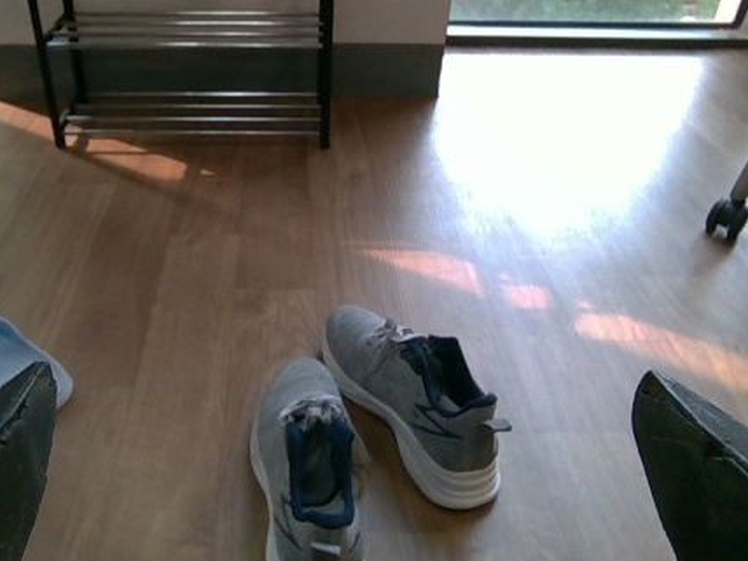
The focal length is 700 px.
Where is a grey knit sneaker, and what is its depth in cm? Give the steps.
Pixel: (406, 376)
Opposite edges: (352, 306), (497, 490)
Span in pixels = √((497 - 352)² + (490 - 306)²) = 234 px
True span ≈ 24.2 cm
Distance = focal length × true span / span in pixels = 700 × 24.2 / 234 = 72.4 cm
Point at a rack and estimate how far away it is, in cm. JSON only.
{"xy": [103, 109], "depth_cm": 139.9}
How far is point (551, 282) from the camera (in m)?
0.936
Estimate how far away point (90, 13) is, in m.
1.346
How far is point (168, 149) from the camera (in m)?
1.271
